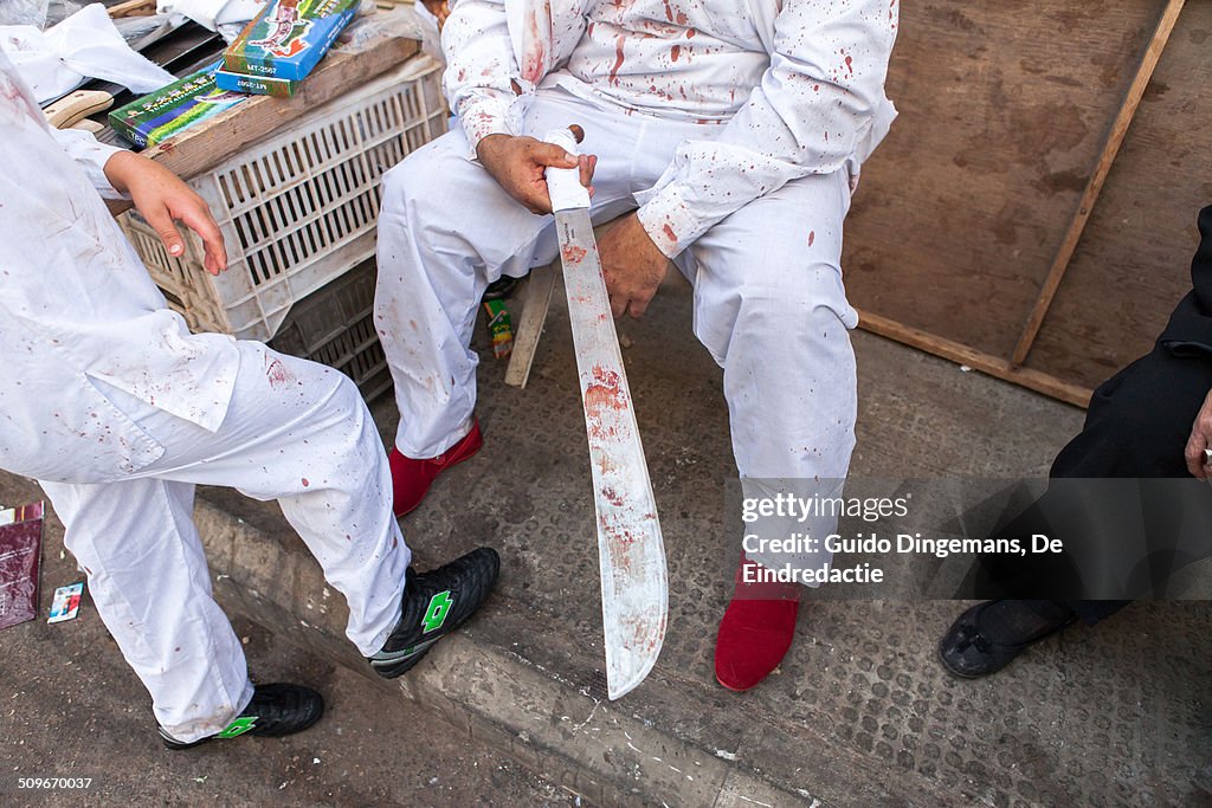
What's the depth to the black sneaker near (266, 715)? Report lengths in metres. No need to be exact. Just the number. 1.5
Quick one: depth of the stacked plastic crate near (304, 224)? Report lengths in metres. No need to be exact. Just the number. 1.6
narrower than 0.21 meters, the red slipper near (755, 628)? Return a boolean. True
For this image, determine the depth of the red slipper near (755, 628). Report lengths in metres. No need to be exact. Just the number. 1.4
